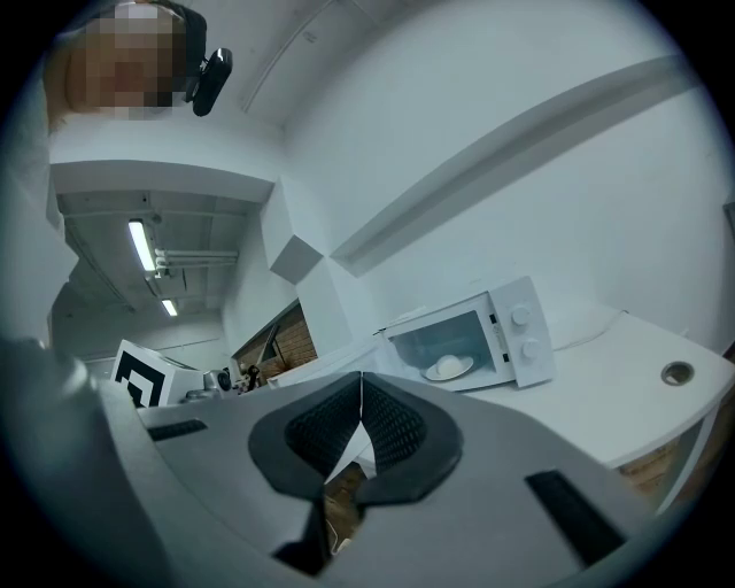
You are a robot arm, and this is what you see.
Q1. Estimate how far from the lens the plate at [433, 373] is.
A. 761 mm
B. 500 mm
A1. B. 500 mm

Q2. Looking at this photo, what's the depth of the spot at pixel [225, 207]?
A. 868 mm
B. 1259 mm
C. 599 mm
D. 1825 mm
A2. D. 1825 mm

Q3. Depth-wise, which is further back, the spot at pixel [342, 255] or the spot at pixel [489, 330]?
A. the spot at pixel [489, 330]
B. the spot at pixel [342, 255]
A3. B. the spot at pixel [342, 255]

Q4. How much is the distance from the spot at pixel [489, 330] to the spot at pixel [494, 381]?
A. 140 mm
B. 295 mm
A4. A. 140 mm

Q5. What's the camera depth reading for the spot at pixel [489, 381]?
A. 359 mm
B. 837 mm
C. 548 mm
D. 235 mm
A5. A. 359 mm

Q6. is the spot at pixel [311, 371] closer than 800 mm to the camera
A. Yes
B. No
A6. A. Yes

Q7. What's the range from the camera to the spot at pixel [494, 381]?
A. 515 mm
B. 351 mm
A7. B. 351 mm

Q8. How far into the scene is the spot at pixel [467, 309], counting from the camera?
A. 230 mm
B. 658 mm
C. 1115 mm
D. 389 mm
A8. D. 389 mm

